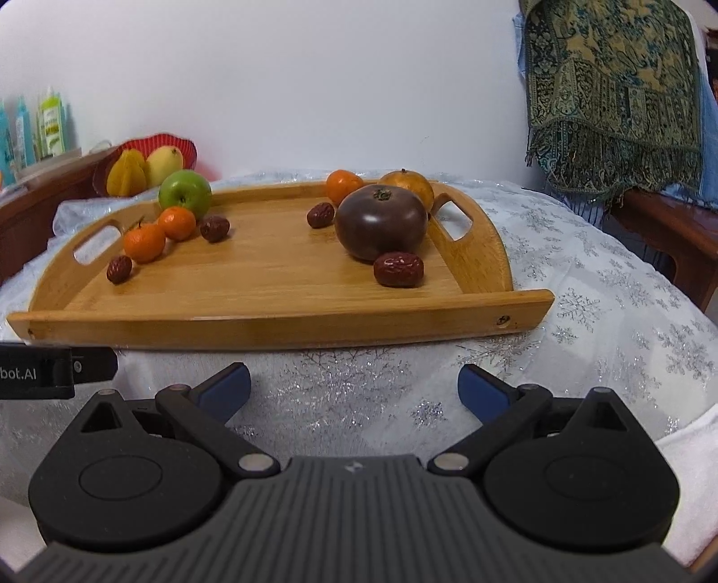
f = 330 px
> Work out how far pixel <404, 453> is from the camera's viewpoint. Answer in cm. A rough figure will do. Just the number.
12
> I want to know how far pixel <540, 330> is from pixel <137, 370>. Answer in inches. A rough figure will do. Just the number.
9
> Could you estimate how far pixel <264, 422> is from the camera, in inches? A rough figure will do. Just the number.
5
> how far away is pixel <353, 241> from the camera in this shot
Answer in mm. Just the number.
222
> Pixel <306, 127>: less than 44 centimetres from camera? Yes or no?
No
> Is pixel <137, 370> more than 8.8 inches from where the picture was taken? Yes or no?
No
